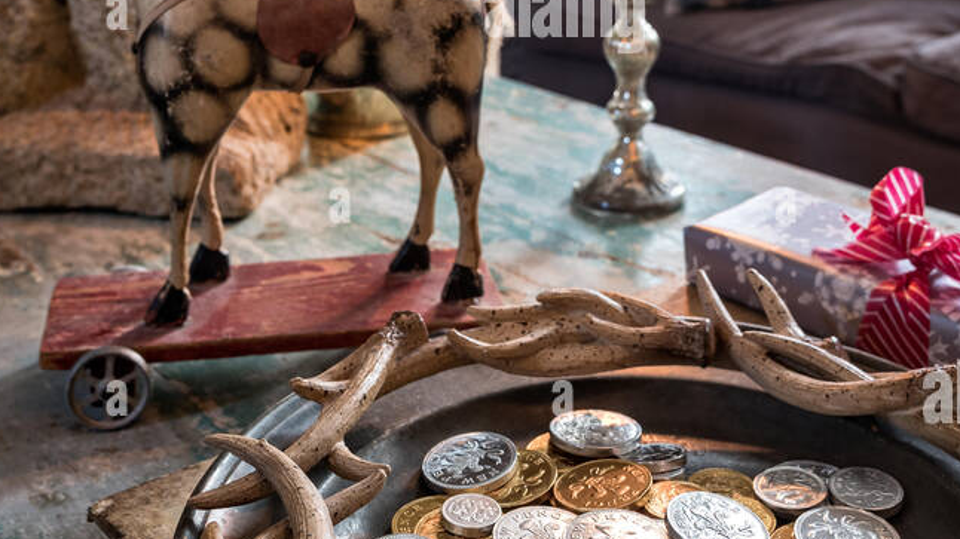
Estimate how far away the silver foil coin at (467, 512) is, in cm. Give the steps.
Edges: (439, 514), (503, 514)
Physical size ≈ 2.6 cm
Size in pixels = 503 − 439 = 64 px
Focal length ≈ 1340 px
Depth = focal length × physical size / size in pixels = 1340 × 2.6 / 64 = 54.4 cm
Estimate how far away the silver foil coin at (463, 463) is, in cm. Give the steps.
Edges: (421, 464), (517, 461)
Physical size ≈ 4.2 cm
Size in pixels = √((517 − 421)² + (464 − 461)²) = 96 px
Depth = focal length × physical size / size in pixels = 1340 × 4.2 / 96 = 58.6 cm
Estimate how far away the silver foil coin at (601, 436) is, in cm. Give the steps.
Edges: (549, 434), (642, 434)
Physical size ≈ 4.2 cm
Size in pixels = 642 − 549 = 93 px
Depth = focal length × physical size / size in pixels = 1340 × 4.2 / 93 = 60.5 cm
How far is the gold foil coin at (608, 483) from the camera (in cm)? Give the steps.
Edges: (552, 489), (652, 481)
Physical size ≈ 4.3 cm
Size in pixels = √((652 − 552)² + (489 − 481)²) = 100 px
Depth = focal length × physical size / size in pixels = 1340 × 4.3 / 100 = 57.6 cm
